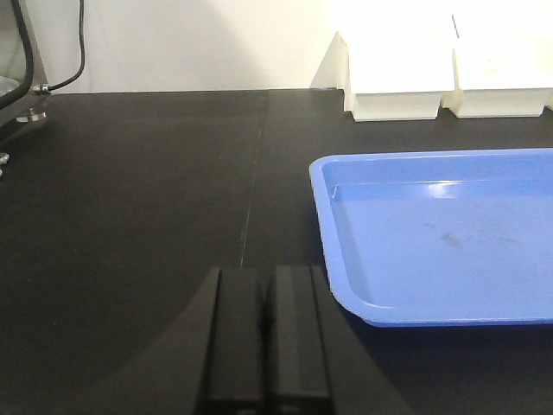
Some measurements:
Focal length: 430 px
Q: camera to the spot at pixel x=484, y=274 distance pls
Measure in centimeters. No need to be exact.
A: about 35 centimeters
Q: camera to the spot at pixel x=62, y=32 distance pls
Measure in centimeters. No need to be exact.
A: about 84 centimeters
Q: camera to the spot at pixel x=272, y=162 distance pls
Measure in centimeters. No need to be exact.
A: about 57 centimeters
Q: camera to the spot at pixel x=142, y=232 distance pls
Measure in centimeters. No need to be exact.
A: about 44 centimeters
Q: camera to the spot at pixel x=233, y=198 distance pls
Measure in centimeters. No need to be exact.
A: about 49 centimeters
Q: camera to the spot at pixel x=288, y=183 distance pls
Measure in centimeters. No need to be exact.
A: about 51 centimeters
